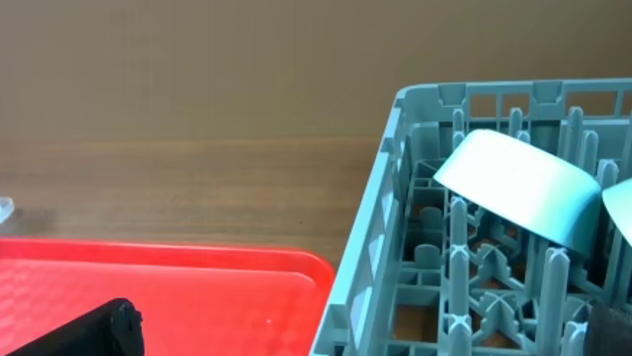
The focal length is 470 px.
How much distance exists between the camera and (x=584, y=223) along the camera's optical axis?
28.4 cm

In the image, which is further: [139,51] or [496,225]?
[139,51]

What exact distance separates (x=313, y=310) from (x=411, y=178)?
7.05 inches

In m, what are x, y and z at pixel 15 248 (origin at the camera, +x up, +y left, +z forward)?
(-0.068, 0.292, 0.491)

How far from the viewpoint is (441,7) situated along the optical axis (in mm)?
548

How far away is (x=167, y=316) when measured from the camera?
15.28 inches

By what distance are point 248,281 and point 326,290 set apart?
73 millimetres

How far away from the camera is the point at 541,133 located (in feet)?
1.552

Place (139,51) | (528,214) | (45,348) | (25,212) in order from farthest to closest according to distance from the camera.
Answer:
(139,51)
(25,212)
(528,214)
(45,348)

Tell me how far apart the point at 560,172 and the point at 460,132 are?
206 millimetres

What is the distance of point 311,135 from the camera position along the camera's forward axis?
67.1 cm

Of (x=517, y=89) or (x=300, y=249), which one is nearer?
(x=300, y=249)

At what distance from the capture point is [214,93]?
2.222 ft

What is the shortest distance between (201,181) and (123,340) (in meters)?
0.507

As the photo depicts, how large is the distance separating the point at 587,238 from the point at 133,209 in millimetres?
464

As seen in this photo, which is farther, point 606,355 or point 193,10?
point 193,10

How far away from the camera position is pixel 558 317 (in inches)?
10.05

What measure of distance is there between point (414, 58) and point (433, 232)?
10.76 inches

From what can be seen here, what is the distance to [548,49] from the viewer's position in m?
0.539

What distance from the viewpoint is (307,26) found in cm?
60.0

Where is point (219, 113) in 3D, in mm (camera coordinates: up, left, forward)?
(94, 138, 691)

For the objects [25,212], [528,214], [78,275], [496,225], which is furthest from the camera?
[25,212]

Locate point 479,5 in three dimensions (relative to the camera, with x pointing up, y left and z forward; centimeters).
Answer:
(20.7, -19.6, 53.5)
